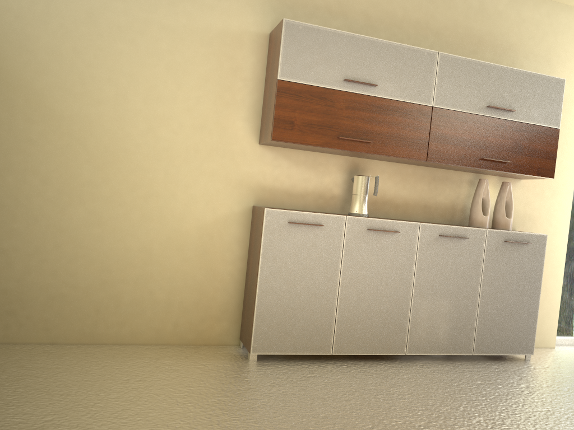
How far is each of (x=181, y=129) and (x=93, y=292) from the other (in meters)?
1.23

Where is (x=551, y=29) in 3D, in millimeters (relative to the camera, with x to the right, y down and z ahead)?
(2250, -1582, 4232)

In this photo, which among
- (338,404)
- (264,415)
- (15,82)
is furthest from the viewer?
(15,82)

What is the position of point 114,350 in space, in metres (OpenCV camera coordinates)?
(-1.12, 0.88, 3.22)

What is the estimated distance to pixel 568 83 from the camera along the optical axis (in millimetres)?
4318

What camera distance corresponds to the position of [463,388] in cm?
316

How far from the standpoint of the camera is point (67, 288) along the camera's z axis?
322cm

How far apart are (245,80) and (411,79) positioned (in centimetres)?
117

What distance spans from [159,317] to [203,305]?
30 cm

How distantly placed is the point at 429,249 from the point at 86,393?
2.42 m

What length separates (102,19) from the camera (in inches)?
126

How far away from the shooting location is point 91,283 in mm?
3262

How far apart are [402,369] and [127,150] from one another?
2.38 meters

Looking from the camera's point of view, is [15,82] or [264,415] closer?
[264,415]

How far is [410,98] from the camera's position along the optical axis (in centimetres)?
349

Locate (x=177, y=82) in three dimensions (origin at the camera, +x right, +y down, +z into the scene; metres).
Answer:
(-0.74, -0.89, 3.35)

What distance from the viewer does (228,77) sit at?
345 cm

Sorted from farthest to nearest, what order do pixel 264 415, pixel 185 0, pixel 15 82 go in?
1. pixel 185 0
2. pixel 15 82
3. pixel 264 415

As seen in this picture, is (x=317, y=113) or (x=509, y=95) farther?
(x=509, y=95)

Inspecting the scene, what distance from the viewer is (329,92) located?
3.31 metres

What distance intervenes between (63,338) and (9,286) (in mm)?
472

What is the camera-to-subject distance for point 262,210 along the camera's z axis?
3.27 metres
